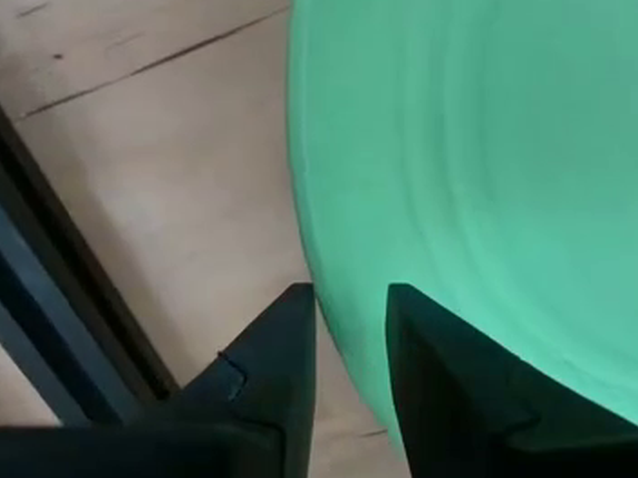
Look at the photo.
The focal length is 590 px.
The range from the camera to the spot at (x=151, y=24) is 117 millimetres.
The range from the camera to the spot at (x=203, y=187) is 134 millimetres.
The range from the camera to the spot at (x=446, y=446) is 81 millimetres.
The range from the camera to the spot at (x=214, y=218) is 137 millimetres.
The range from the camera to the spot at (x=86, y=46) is 118 millimetres.
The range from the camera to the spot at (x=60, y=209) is 133 millimetres.
